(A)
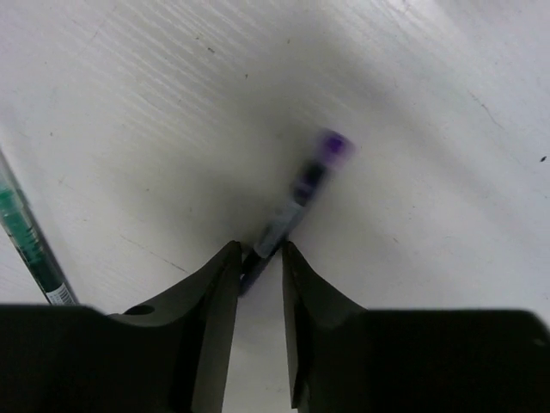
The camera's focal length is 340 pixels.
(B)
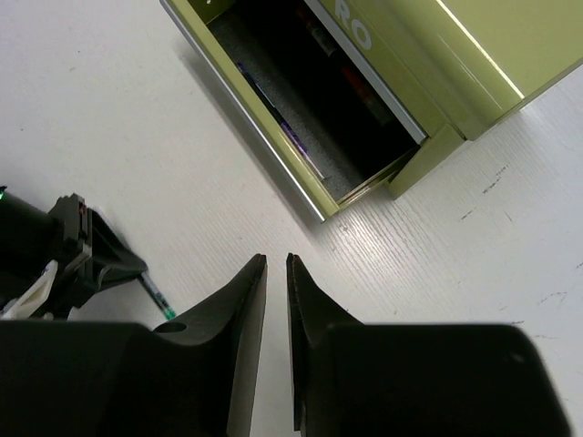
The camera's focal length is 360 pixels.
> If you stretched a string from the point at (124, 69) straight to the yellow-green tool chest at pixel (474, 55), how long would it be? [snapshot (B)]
About 36.4 centimetres
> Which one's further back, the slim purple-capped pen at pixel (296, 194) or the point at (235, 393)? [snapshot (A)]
The point at (235, 393)
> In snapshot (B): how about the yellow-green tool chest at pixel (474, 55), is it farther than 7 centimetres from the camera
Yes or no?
Yes
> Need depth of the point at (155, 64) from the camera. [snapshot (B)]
About 38.0 centimetres
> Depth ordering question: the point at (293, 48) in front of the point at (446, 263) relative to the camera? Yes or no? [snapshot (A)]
Yes
